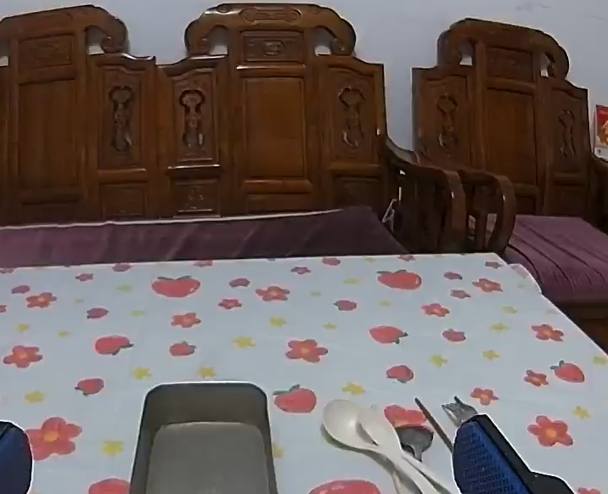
**Which has the larger distance to the camera, the surface at (46, 182) or the surface at (451, 327)?**
The surface at (46, 182).

**Which has the larger distance to the camera, the surface at (23, 179) or the surface at (582, 120)?**
The surface at (582, 120).

**What distance separates the surface at (372, 136) from the camera?**
1.60 m.

**Now find how far the surface at (582, 120) is from the surface at (46, 182).**
1.86 m.

**Give me the depth of the surface at (516, 64).**
1.63 m.

**Give the depth of the surface at (233, 192) relative to the camera.**
1.56 m.

